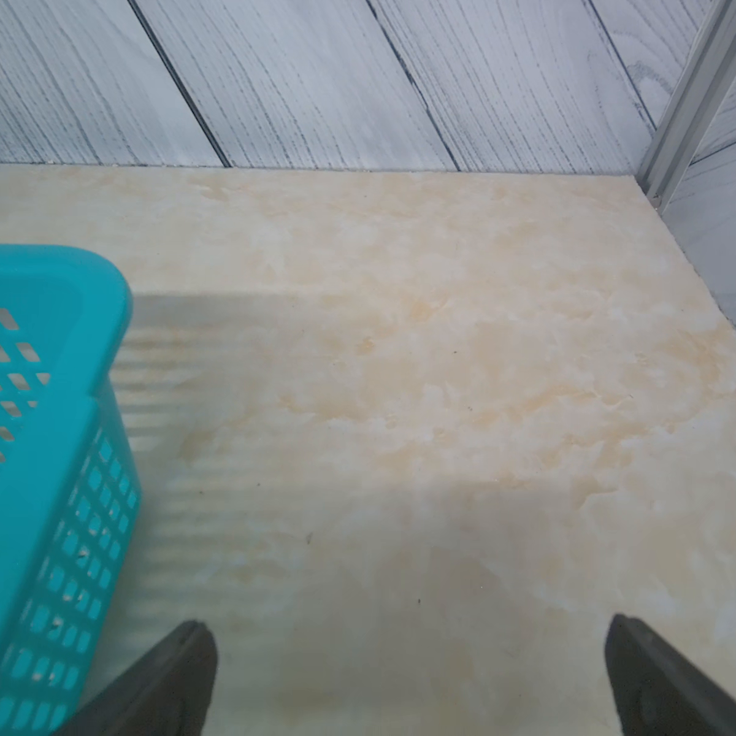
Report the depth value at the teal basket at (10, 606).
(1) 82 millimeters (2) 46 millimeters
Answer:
1
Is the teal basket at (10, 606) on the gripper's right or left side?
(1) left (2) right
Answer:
1
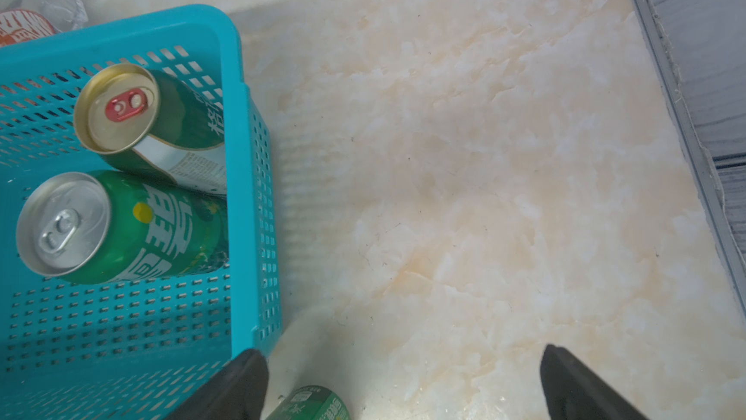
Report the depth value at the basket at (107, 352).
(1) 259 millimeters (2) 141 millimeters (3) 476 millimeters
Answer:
1
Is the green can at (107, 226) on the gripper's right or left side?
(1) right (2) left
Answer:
2
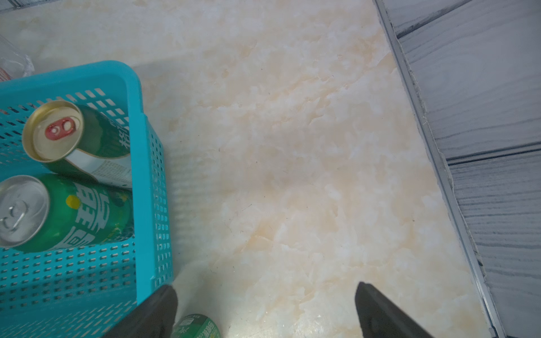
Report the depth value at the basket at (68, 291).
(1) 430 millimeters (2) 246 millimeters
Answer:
2
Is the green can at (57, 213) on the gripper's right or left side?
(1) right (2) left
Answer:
2
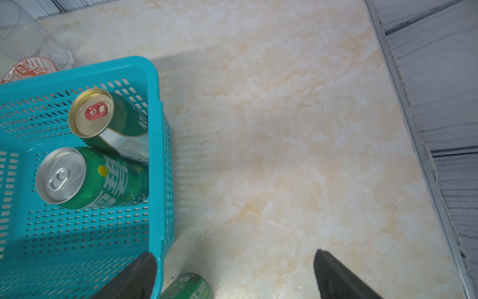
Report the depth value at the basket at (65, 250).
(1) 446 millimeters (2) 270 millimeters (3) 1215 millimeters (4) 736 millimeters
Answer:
2
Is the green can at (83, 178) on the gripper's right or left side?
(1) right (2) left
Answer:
2
